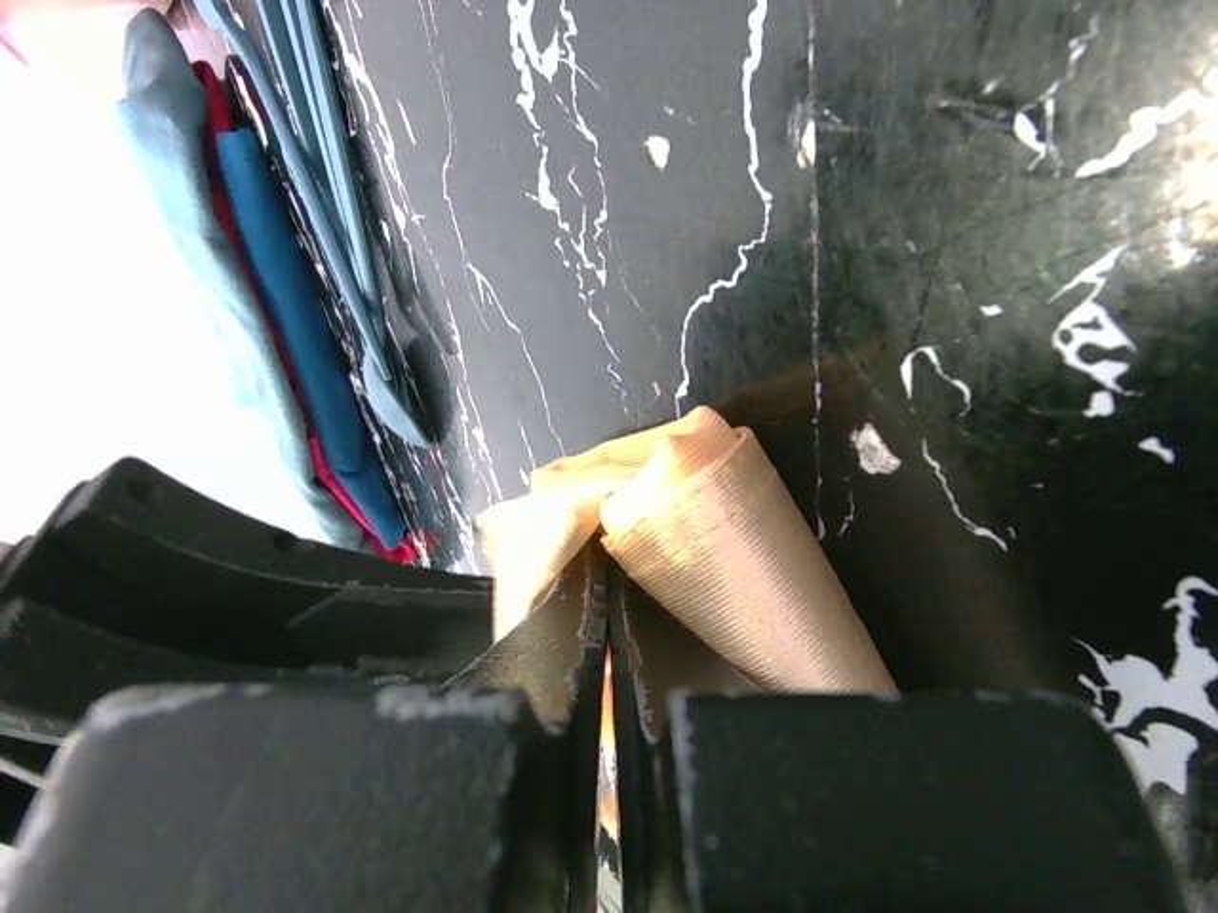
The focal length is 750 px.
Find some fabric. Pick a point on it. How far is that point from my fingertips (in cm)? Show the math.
Where the fingertips would meet: pixel (607, 561), depth ≈ 14.9 cm
Fabric: pixel (286, 274), depth ≈ 37.7 cm
Forward = object depth − fingertip depth = 37.7 − 14.9 = 22.8 cm
Right of the fingertips ≈ -16.6 cm
Down from the fingertips ≈ -11.6 cm
Distance = √(forward² + right² + down²) = √(22.8² + (-16.6)² + (-11.6)²) = 30.5 cm
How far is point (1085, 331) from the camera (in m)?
0.061
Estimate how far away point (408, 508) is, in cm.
43.3
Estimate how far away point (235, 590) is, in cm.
16.1
